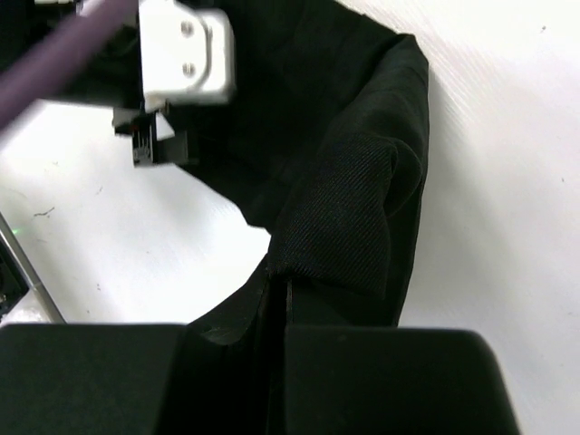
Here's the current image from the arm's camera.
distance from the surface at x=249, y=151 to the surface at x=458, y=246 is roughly 20.2cm
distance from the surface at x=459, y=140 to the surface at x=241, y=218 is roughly 21.2cm
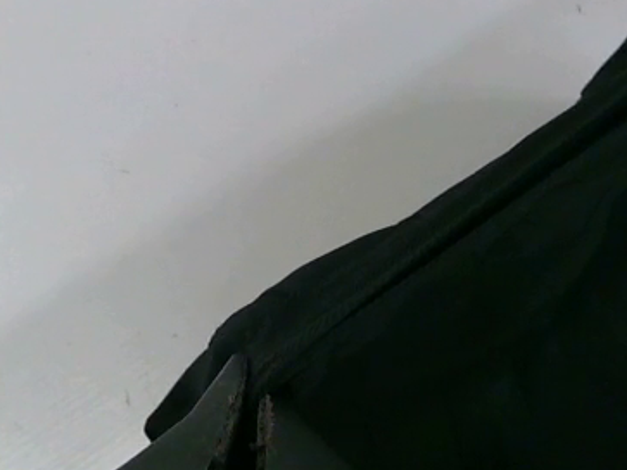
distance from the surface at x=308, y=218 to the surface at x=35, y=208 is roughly 19.1cm
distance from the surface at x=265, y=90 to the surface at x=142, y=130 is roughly 9.6cm
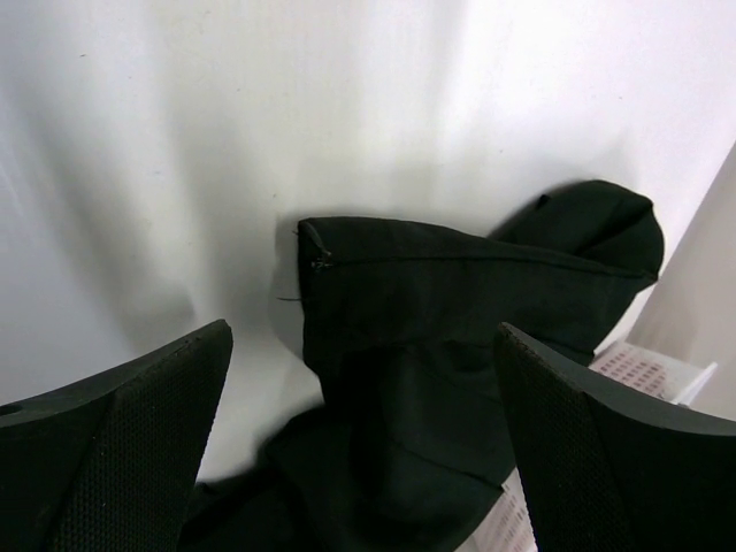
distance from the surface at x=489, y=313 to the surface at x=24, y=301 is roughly 17.4cm
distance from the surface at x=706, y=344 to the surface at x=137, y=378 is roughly 71.0cm
